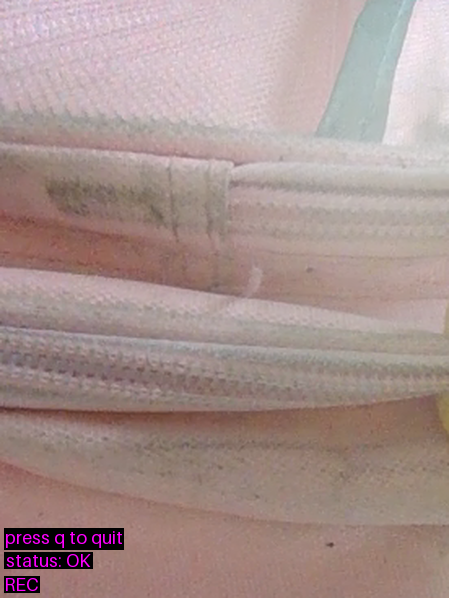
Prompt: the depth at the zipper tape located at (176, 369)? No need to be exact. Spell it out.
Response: Nine centimetres.

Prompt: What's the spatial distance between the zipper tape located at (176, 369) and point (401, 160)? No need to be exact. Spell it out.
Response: Five centimetres.

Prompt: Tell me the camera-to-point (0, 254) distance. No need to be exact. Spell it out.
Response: Eleven centimetres.

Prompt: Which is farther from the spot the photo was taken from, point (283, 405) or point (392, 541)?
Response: Point (392, 541).

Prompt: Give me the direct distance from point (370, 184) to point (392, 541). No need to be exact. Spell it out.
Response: Seven centimetres.

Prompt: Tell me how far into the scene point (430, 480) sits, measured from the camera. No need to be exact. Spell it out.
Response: Ten centimetres.

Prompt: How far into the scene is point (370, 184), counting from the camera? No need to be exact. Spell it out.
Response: Ten centimetres.

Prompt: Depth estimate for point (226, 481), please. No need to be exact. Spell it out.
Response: Ten centimetres.

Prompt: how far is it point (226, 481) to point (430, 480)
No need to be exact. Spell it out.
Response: Three centimetres.

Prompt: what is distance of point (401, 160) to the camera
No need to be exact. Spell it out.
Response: Ten centimetres.

